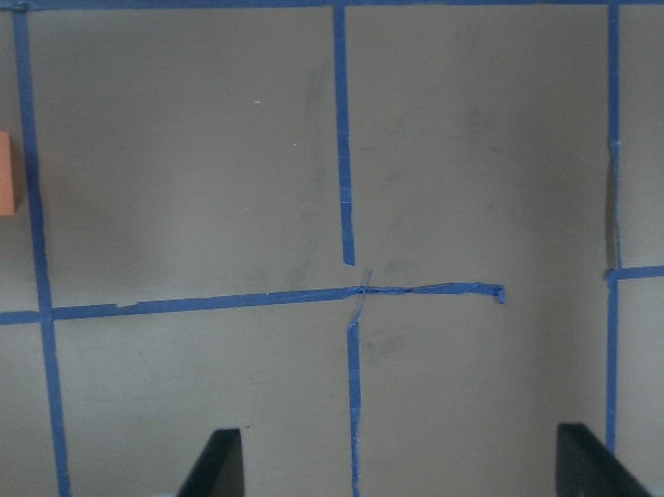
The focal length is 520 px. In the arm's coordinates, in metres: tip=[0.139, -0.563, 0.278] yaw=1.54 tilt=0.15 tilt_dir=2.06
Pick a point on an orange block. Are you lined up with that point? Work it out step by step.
Orange block: pixel (6, 162)
Spot straight below the gripper: (332, 311)
Gap right in the picture: about -0.247 m
Gap up in the picture: about 0.124 m
Picture right, in the arm's axes = (cos(yaw), sin(yaw)) = (cos(1.54), sin(1.54)) = (0.031, 1.000)
Picture up, in the arm's axes = (-sin(yaw), cos(yaw)) = (-1.000, 0.031)
Move = gap right * picture right + gap up * picture up = -0.247 * (0.031, 1.000) + 0.124 * (-1.000, 0.031) = (-0.132, -0.243) m
Goal = tip + move = (0.139, -0.563) + (-0.132, -0.243) = (0.007, -0.806) m
Length of the move = sqrt((-0.132)^2 + (-0.243)^2) = 0.277 m
Lined up (within 0.02 m)? 0.277 >= 0.02, so no
